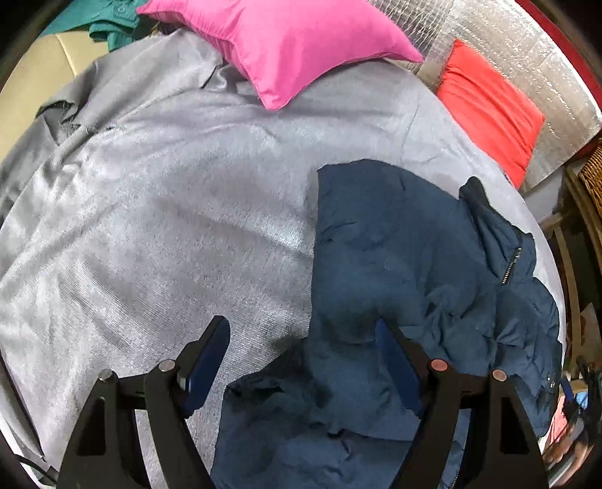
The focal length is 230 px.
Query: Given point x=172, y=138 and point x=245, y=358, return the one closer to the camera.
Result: Point x=245, y=358
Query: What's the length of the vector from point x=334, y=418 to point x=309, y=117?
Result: 28.9 cm
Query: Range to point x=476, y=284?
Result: 17.4 cm
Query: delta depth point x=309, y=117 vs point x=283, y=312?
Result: 8.4 cm
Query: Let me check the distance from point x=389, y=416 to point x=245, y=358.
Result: 10.2 cm
